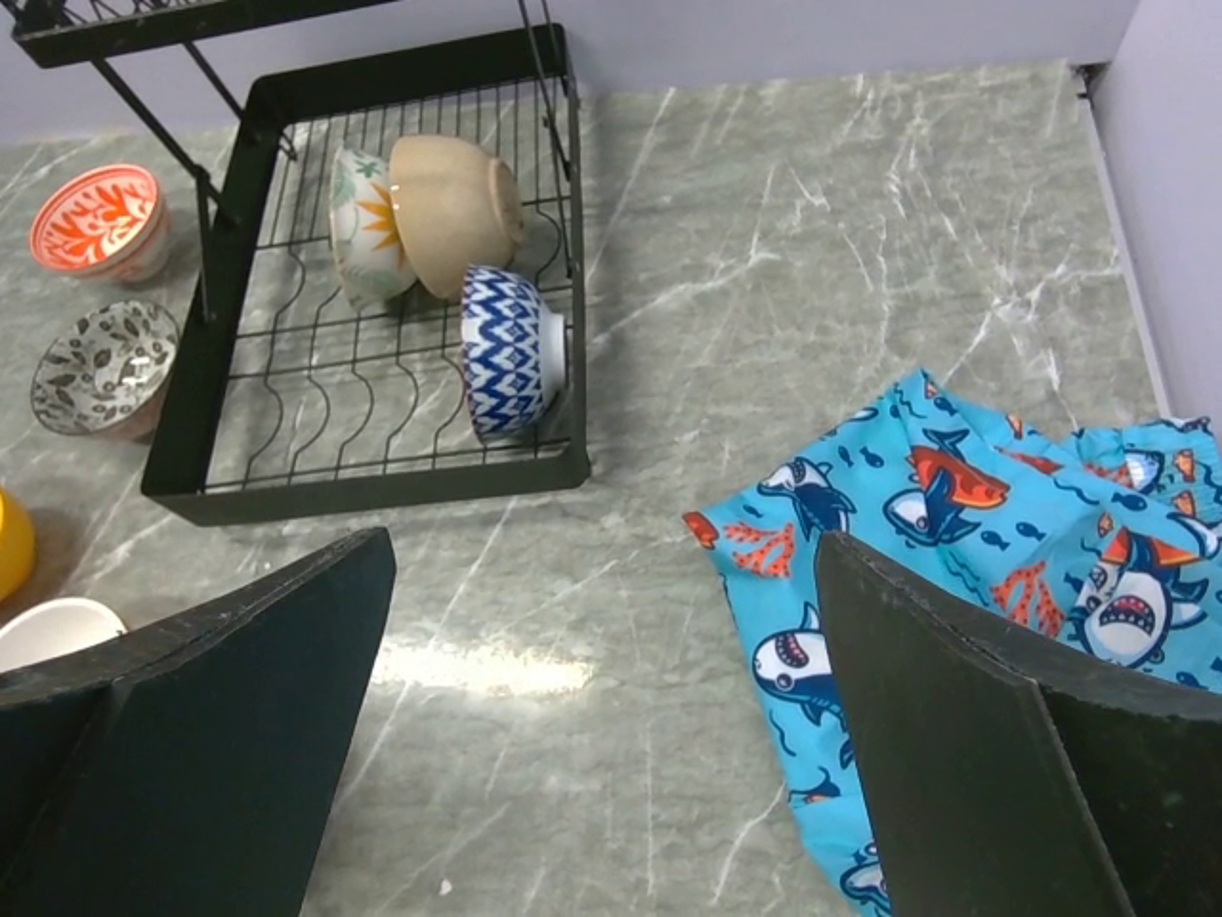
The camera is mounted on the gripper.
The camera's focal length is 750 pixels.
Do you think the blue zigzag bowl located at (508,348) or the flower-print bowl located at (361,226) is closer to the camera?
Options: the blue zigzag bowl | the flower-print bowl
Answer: the blue zigzag bowl
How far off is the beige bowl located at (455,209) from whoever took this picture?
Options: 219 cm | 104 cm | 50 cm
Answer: 50 cm
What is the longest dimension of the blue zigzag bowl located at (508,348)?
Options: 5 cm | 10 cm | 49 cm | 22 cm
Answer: 10 cm
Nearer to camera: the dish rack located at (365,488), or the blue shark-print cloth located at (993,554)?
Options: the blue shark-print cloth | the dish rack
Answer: the blue shark-print cloth
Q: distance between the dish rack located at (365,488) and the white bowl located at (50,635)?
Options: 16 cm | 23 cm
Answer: 23 cm
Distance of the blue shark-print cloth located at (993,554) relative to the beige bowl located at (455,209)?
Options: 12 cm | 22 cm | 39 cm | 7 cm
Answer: 39 cm
